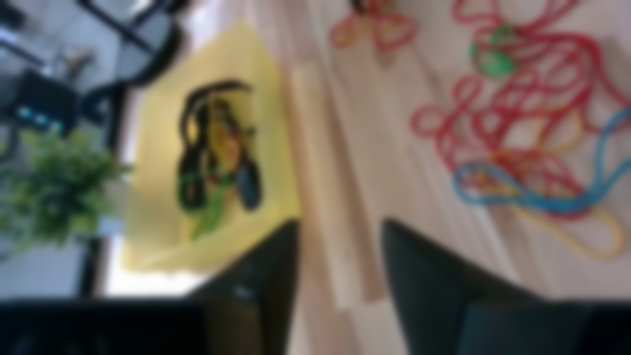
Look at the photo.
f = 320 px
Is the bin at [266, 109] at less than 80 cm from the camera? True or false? true
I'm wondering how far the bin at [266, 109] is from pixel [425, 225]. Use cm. 18.9
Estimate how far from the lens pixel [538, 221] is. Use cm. 20.7
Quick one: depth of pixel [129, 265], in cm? 32.0
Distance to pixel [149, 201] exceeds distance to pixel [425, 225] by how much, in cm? 13.2
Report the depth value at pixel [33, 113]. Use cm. 295.8
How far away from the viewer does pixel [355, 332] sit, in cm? 24.1
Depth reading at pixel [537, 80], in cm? 23.9
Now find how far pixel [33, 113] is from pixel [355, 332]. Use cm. 389.3
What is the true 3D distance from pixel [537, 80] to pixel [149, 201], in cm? 40.2
